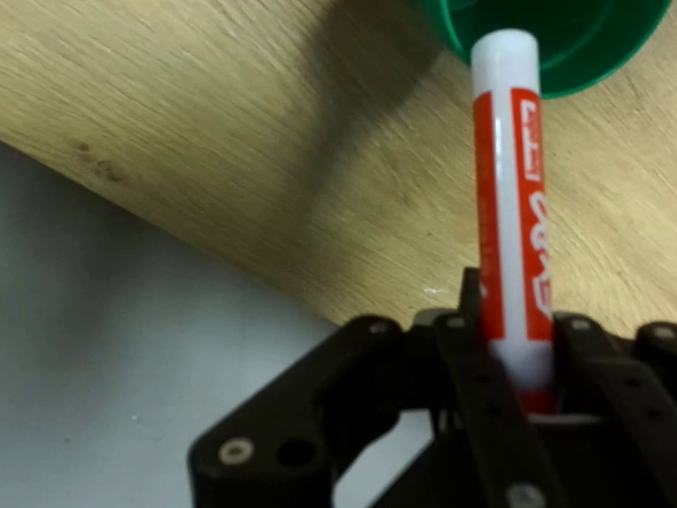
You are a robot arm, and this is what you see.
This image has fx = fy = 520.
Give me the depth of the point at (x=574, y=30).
approximately 0.167 metres
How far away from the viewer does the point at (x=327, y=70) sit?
approximately 0.244 metres
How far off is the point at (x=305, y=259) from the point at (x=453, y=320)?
approximately 0.174 metres
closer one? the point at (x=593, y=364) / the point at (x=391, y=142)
the point at (x=593, y=364)
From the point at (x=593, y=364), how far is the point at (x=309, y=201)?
approximately 0.195 metres
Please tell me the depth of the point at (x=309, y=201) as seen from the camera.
approximately 0.277 metres
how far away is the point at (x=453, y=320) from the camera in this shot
approximately 0.129 metres
